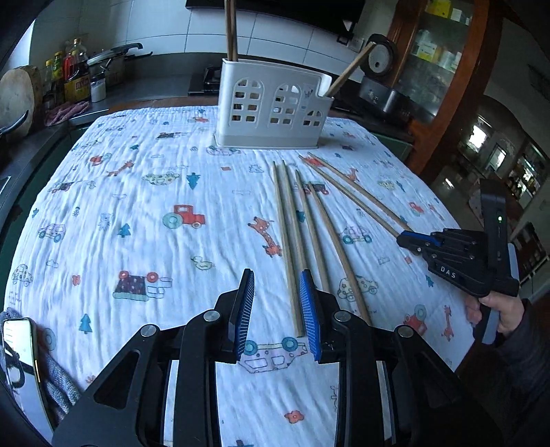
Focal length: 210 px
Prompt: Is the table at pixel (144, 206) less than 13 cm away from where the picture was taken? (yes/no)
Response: no

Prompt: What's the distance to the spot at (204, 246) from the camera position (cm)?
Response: 19.1 cm, roughly.

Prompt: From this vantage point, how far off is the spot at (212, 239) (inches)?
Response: Maybe 7.8 in.

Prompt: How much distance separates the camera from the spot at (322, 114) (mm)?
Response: 336 mm.

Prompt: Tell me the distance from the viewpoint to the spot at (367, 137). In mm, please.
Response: Around 552 mm.

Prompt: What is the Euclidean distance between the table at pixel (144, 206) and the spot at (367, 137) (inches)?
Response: roughly 23.2 in

